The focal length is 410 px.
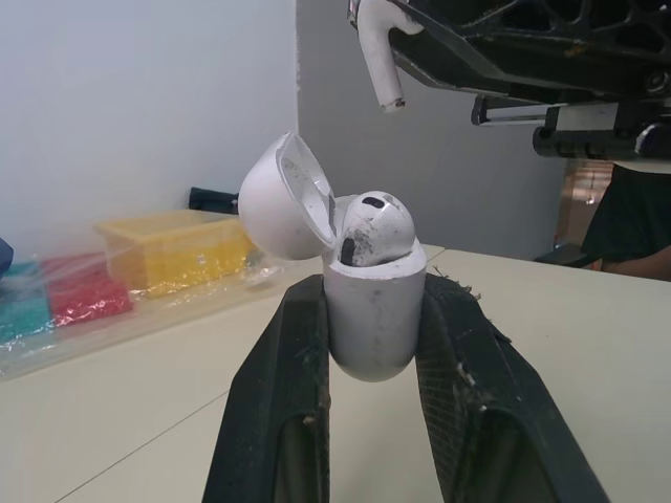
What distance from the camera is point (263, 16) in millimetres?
812

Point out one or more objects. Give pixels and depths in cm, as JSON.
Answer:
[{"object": "seated earbud", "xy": [374, 224], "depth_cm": 7.4}]

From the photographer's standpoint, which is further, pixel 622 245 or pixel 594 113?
pixel 622 245

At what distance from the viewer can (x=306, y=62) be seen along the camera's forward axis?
882mm

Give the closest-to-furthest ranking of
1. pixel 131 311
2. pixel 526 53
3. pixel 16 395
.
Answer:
pixel 526 53
pixel 16 395
pixel 131 311

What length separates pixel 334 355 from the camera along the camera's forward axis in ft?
0.28

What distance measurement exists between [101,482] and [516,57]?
0.27 metres

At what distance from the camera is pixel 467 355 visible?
0.06 m

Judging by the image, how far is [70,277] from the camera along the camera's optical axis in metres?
0.43

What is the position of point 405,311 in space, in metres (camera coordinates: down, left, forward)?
(0.011, -0.012, 0.076)

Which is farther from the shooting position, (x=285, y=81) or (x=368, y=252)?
(x=285, y=81)

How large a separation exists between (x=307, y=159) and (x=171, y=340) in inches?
13.49

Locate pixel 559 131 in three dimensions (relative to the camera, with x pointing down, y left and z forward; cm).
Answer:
(-3.4, -6.1, 11.5)

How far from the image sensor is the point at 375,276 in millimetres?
73

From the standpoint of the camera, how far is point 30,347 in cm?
34.8

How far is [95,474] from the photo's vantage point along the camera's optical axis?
0.22 metres

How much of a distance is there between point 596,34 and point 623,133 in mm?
33

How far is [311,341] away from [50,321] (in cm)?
42.4
